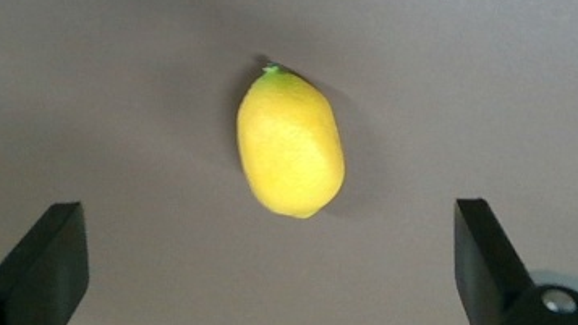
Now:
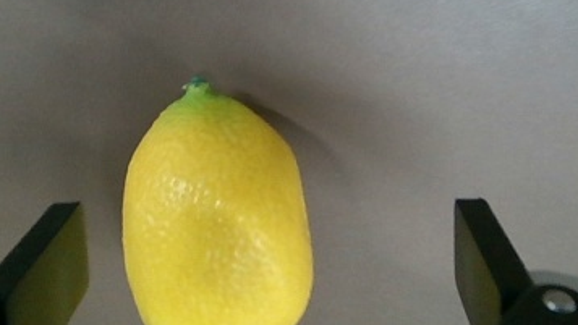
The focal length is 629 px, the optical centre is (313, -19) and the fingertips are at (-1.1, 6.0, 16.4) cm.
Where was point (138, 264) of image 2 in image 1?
[250, 160]
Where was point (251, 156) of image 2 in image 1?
[305, 103]
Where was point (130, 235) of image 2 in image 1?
[245, 146]
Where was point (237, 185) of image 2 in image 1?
[299, 119]
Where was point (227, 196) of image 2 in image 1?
[294, 125]
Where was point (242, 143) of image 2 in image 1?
[299, 97]
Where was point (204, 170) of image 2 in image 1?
[281, 112]
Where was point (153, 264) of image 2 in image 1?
[258, 160]
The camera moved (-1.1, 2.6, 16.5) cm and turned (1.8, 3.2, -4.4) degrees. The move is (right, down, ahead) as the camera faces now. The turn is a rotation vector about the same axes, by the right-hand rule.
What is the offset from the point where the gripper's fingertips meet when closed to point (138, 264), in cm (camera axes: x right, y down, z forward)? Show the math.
Same point in image 1: (250, 160)
Lens distortion: small
Without the rotation = (250, 160) rotated by (-1.8, -3.2, 4.4) degrees = (199, 176)
Disparity in y = 176 - 264 = -88 px
Pixels from centre = 176 - (-19) = 195 px
Depth = (focal length * move down - pixels from centre * move ahead) / disparity = (629 * 2.6 - 195 * 16.5) / (-88) = (1635.4 - 3217.5) / (-88) = -1582.1 / (-88) = 18.0 cm
Right of the camera = (x - centre x) * depth / focal length = (138 - 313) * 18.0 / 629 = -5.0 cm
Down from the camera = (y - centre y) * depth / focal length = (264 - (-19)) * 18.0 / 629 = 8.1 cm
From the fingertips = (right, down, depth) - fingertips = (-5.0, 8.1, 18.0) - (-1.1, 6.0, 16.4) = (-3.9, 2.1, 1.6) cm
Between the fingers? no
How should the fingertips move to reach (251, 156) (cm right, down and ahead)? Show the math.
Same point in image 1: (305, 103)
Lens distortion: small
Without the rotation = (305, 103) rotated by (-1.8, -3.2, 4.4) degrees = (259, 122)
Disparity in y = 122 - 156 = -34 px
Pixels from centre = 122 - (-19) = 141 px
Depth = (focal length * move down - pixels from centre * move ahead) / disparity = (629 * 2.6 - 141 * 16.5) / (-34) = (1635.4 - 2326.5) / (-34) = -691.1 / (-34) = 20.3 cm
Right of the camera = (x - centre x) * depth / focal length = (251 - 313) * 20.3 / 629 = -2.0 cm
Down from the camera = (y - centre y) * depth / focal length = (156 - (-19)) * 20.3 / 629 = 5.6 cm
From the fingertips = (right, down, depth) - fingertips = (-2.0, 5.6, 20.3) - (-1.1, 6.0, 16.4) = (-0.9, -0.4, 3.9) cm
Between the fingers? no
